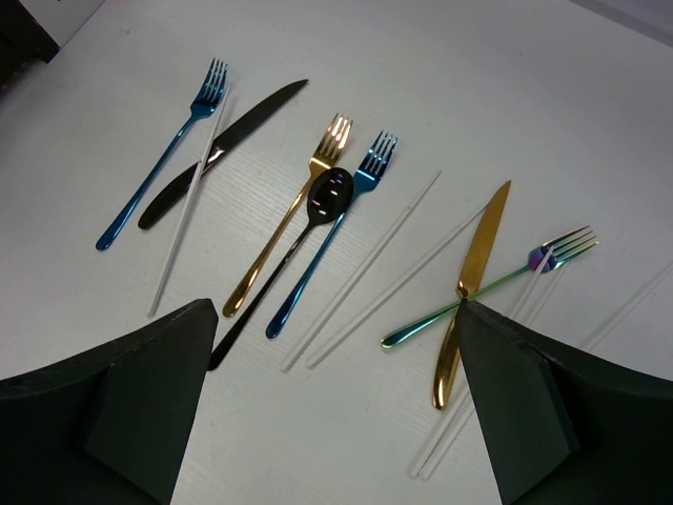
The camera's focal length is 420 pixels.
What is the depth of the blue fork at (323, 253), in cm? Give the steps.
Real span ~ 20.9 cm
Opposite edges: (276, 336), (391, 134)
Span in the image = sqrt((391 - 276)**2 + (336 - 134)**2) = 232 px
Distance from the camera = focal length * real span / span in the image = 420 * 20.9 / 232 = 37.8 cm
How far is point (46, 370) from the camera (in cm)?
8.4
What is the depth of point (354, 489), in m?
0.323
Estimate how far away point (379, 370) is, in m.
0.346
